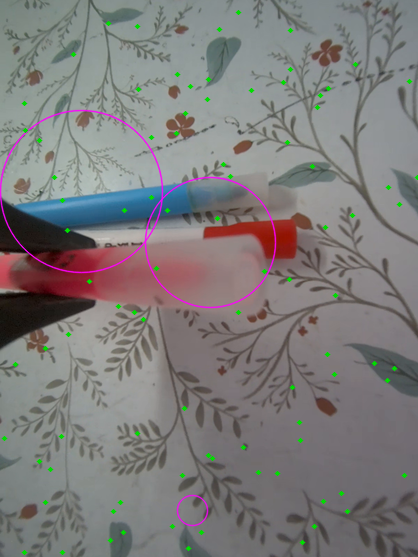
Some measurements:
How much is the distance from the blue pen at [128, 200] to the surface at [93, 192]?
roughly 3.4 cm
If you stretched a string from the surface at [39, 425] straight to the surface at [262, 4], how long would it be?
roughly 26.1 cm
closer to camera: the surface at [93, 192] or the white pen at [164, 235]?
the white pen at [164, 235]
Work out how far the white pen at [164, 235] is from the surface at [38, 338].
roughly 9.2 cm
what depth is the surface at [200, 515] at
roughly 10.8 cm
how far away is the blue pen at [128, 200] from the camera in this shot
roughly 11.8 cm
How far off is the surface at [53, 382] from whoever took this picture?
roughly 12.9 cm
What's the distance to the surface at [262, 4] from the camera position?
roughly 12.9 cm
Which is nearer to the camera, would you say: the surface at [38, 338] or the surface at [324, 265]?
the surface at [324, 265]
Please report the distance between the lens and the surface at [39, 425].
roughly 12.8 cm
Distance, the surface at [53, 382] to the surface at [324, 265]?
roughly 14.5 cm
